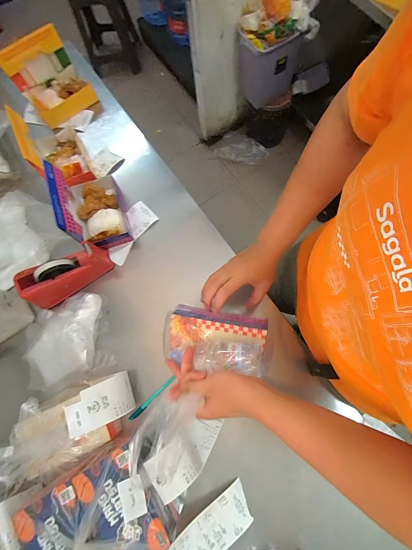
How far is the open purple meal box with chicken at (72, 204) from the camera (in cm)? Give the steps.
Edge pixels: (44, 160), (133, 239)
Physical size ≈ 29.1 cm
Size in pixels = √((133 − 44)² + (239 − 160)²) = 119 px
Focal length ≈ 270 px
Distance from the camera = focal length × physical size / size in pixels = 270 × 29.1 / 119 = 66.0 cm
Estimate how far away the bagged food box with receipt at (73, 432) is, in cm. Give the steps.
Edge pixels: (16, 452), (133, 390)
Physical size ≈ 26.9 cm
Size in pixels = √((133 − 16)² + (452 − 390)²) = 132 px
Distance from the camera = focal length × physical size / size in pixels = 270 × 26.9 / 132 = 55.0 cm
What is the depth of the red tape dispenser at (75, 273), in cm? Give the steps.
Edge pixels: (21, 298), (108, 254)
Physical size ≈ 23.1 cm
Size in pixels = √((108 − 21)² + (298 − 254)²) = 97 px
Distance from the camera = focal length × physical size / size in pixels = 270 × 23.1 / 97 = 64.3 cm
